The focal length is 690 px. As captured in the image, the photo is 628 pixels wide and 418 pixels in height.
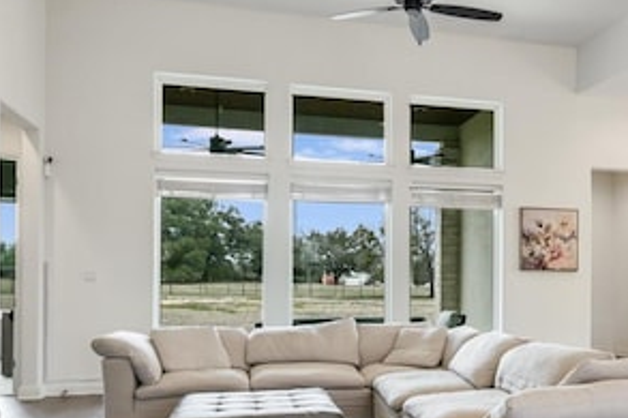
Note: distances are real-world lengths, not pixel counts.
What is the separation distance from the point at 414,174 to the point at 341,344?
2.62 meters

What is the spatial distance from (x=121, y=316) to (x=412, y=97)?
381cm

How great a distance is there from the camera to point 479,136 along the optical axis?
8093mm

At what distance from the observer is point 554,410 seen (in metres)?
2.42

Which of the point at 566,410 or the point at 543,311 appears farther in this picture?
the point at 543,311

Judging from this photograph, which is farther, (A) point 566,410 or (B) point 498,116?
(B) point 498,116

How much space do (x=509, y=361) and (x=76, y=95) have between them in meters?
5.16

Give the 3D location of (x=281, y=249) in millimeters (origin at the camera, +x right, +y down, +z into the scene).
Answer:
(-293, 447, 7522)

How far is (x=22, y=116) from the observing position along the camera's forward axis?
6.68 m

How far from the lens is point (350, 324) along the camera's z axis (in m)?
5.99

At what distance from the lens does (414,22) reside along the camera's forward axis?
5061 millimetres

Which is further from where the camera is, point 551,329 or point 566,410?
point 551,329

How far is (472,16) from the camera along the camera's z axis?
5071mm

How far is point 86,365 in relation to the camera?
23.6 feet

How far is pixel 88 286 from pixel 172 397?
251 centimetres

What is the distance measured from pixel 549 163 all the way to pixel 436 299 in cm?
211

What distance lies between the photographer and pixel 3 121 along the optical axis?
23.1 feet

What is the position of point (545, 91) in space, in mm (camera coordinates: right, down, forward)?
(2760, -1408, 8015)

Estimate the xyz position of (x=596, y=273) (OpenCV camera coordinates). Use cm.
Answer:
(395, 88, 907)

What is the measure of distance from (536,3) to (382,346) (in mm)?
3769

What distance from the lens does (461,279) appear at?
312 inches
